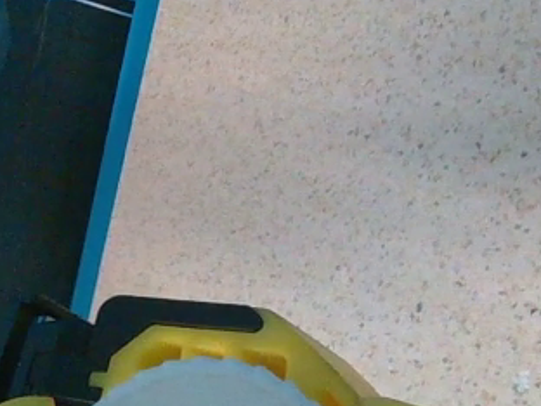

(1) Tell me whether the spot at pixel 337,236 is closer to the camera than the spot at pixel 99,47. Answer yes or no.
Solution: yes
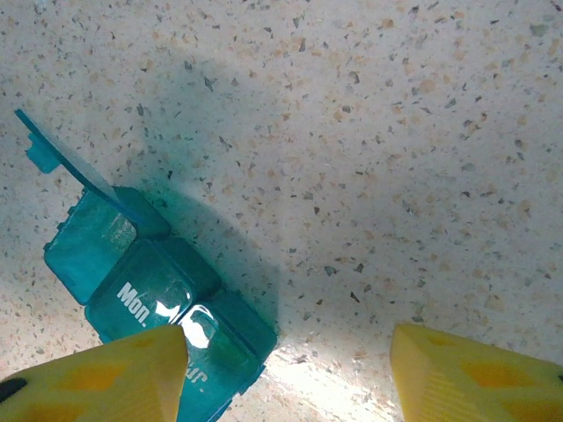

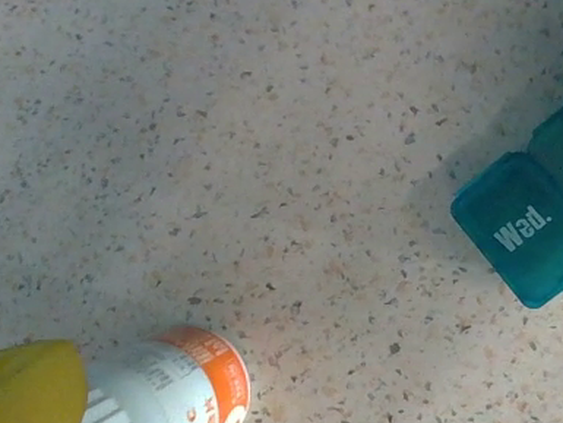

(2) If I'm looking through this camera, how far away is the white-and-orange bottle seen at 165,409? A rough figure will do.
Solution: The depth is 16 cm.
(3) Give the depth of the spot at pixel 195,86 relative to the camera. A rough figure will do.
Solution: Looks like 22 cm.
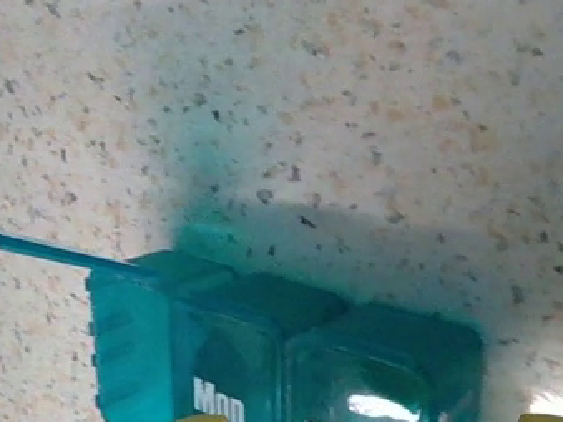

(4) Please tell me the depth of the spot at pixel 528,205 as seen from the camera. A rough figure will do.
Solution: Roughly 10 cm from the viewpoint.
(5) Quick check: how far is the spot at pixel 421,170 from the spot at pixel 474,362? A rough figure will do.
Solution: approx 3 cm
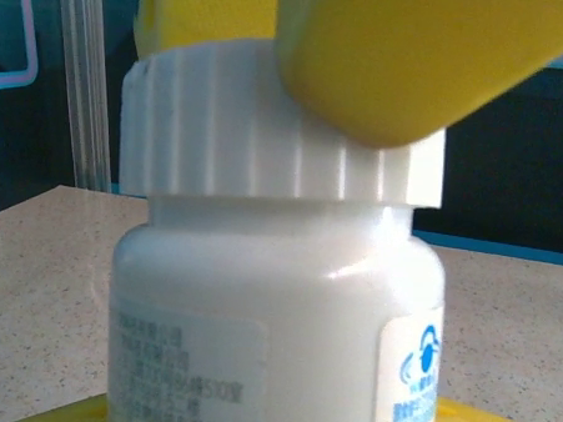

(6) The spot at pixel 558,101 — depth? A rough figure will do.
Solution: About 55 cm.
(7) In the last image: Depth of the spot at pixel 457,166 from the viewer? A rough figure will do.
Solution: It's about 60 cm away.
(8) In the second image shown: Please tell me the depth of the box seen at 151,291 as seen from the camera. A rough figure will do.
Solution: The camera is 11 cm from the box seen at 151,291.
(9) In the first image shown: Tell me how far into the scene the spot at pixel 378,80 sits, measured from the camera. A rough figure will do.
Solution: It's roughly 41 cm from the lens.
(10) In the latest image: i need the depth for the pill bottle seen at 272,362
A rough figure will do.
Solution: It's about 5 cm away.
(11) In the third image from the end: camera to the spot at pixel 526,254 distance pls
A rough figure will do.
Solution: 16 cm, roughly.
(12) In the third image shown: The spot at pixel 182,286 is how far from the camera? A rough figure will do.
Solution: That's 22 cm.
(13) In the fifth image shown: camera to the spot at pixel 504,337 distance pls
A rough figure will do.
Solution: 40 cm or so.
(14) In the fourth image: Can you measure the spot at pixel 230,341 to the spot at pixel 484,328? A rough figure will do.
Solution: Looks like 5 cm.
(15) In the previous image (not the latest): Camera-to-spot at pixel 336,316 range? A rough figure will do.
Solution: Around 12 cm.
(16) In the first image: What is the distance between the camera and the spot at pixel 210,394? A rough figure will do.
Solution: The spot at pixel 210,394 sits about 9 cm away.
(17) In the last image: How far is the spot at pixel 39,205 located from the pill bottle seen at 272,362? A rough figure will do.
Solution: approx 62 cm
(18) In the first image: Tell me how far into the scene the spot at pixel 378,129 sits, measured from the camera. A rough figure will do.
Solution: It's about 40 cm away.
